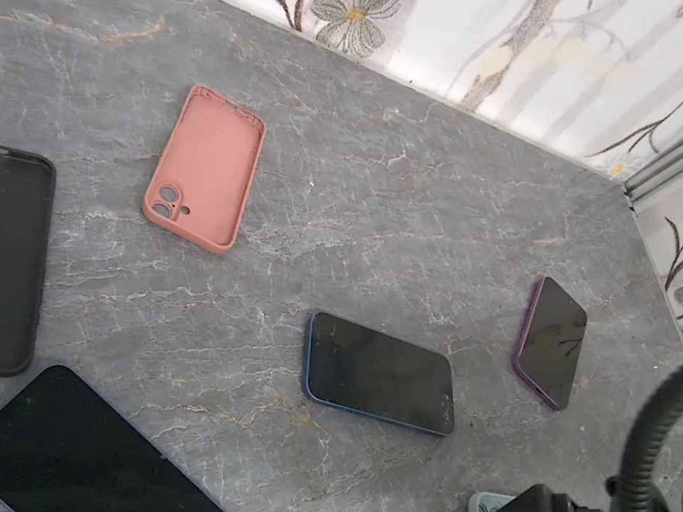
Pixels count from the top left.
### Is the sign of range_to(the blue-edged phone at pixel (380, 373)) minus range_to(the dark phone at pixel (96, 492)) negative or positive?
positive

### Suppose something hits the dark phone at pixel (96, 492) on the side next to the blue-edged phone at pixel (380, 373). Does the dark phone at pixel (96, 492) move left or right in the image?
left

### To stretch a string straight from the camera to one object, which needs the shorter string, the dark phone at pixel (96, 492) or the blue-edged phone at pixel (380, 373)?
the dark phone

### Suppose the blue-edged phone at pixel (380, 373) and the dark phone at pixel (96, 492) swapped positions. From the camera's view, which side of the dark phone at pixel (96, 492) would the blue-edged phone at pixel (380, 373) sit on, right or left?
left

